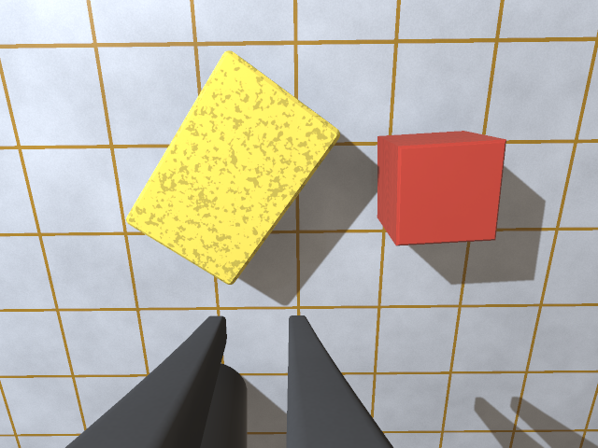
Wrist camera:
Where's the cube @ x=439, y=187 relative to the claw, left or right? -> Right
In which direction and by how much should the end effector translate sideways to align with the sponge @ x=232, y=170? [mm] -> 21 mm to the left
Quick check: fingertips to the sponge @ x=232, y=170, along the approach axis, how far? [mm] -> 103 mm
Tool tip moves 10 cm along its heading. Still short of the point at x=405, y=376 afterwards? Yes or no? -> Yes
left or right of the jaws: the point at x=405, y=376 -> Right
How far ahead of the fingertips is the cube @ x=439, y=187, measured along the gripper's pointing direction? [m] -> 0.09 m
